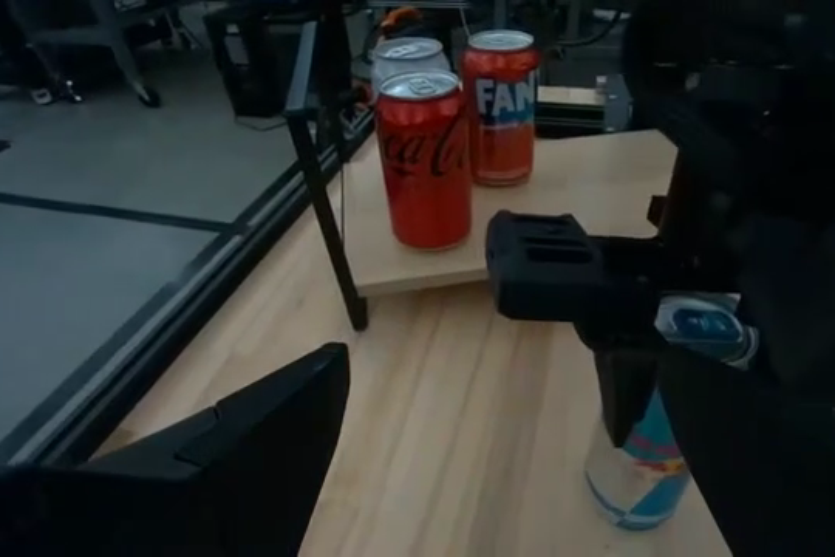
Must the jaws be moved left so they line up with the blue can seen at (x=637, y=477)? Format: JSON
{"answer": false}
the move, not forward, that aims the claw at the red cola can seen at (x=421, y=101) (centimetres)? Format: JSON Count right and up as positive.
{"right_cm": -3.8, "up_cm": 5.5}
Give the along-axis distance from the fingertip plane to the silver can seen at (x=404, y=54). In centimetres, please. Format: JSON
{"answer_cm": 32.8}
